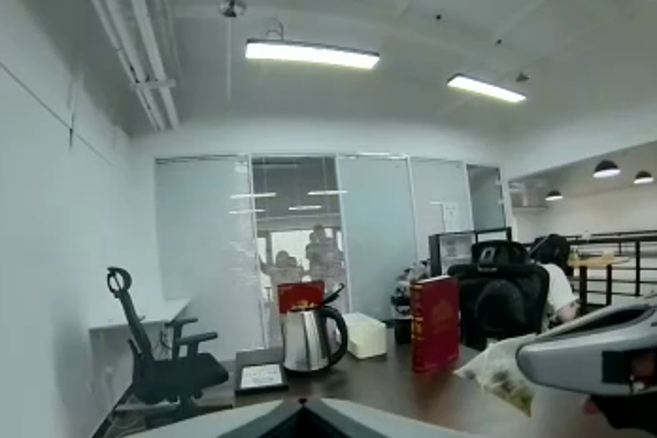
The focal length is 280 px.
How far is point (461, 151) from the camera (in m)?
4.014
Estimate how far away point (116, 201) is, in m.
2.396
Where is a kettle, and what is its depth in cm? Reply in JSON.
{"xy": [308, 352], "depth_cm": 85.2}
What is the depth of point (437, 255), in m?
2.761
